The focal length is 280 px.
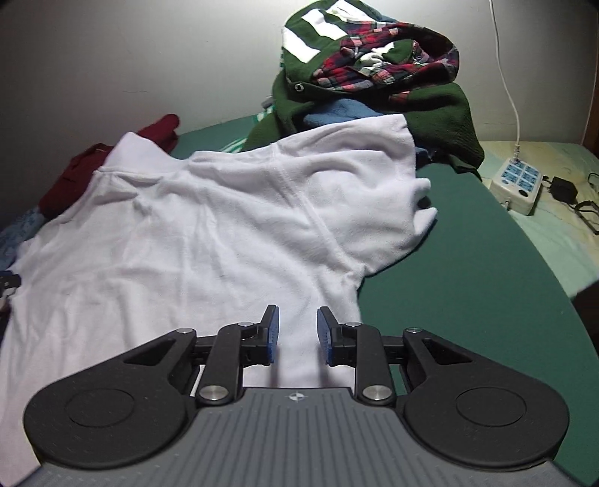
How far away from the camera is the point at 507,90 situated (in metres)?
0.495

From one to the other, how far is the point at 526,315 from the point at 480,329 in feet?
0.162

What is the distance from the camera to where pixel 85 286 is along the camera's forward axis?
0.800 ft

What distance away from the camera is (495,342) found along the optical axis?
0.497 ft

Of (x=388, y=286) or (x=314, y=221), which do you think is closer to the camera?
(x=388, y=286)

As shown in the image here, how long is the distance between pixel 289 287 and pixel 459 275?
0.139 metres

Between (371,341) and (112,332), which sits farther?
(112,332)

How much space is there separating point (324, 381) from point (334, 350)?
8.2 cm

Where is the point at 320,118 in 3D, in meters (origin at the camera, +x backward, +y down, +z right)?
(-0.298, -0.143, 0.027)

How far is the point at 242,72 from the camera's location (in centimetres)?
47.7

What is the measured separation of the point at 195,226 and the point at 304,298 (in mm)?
147

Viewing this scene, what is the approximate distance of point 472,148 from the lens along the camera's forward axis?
28.4 centimetres

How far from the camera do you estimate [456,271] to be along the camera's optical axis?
20.1 centimetres

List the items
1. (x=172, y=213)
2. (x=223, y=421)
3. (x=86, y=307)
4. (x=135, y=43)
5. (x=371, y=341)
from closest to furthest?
(x=223, y=421) → (x=371, y=341) → (x=86, y=307) → (x=172, y=213) → (x=135, y=43)

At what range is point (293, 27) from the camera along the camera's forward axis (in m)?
0.342

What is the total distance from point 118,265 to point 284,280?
0.611 ft

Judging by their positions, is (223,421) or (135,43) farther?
(135,43)

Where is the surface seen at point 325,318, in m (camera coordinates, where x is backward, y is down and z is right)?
(-0.117, 0.033, 0.012)

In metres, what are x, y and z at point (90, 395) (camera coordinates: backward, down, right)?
(-0.044, 0.036, -0.048)

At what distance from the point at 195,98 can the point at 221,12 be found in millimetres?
194

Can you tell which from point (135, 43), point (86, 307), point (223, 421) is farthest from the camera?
point (135, 43)

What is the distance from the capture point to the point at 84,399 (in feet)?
0.137

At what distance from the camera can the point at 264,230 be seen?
0.259m
